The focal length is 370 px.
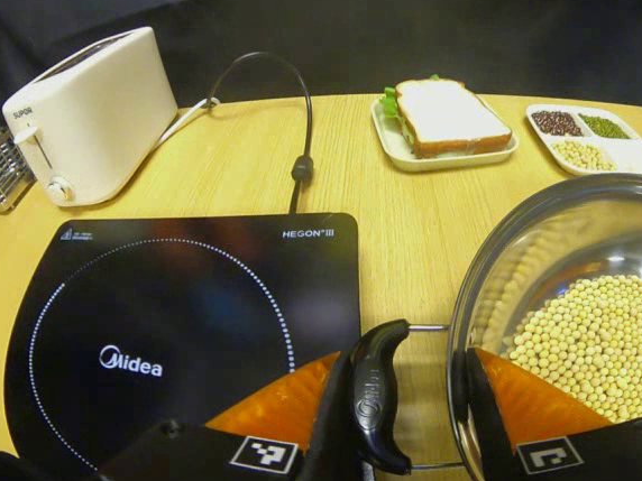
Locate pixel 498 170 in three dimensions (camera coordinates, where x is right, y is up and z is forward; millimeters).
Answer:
(166, 74, 302)

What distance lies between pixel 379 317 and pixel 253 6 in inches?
19.59

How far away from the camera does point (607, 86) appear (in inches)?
15.93

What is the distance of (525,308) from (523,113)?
12.62 inches

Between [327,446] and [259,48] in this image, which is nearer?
[327,446]

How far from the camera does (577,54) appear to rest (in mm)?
383

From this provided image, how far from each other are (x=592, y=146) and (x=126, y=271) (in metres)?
0.44

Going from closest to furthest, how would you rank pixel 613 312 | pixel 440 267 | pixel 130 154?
pixel 613 312, pixel 440 267, pixel 130 154

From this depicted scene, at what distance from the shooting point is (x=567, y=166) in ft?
0.89

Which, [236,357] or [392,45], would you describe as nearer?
[236,357]

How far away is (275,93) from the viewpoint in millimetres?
513

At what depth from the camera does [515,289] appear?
176 mm

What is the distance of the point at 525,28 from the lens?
383mm

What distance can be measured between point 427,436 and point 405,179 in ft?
0.79

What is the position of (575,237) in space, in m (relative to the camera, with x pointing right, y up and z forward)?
(0.151, -0.001, 0.176)

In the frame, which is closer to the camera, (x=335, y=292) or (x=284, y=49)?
(x=335, y=292)

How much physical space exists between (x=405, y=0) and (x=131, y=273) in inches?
19.67

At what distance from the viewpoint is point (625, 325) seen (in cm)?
15.8

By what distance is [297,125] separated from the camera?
1.366 ft

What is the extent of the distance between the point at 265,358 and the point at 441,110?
30.8cm

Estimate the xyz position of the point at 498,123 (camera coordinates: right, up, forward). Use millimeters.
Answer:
(170, 130, 301)

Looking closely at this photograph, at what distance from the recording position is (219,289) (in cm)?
20.5

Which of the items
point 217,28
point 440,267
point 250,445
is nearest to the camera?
point 250,445
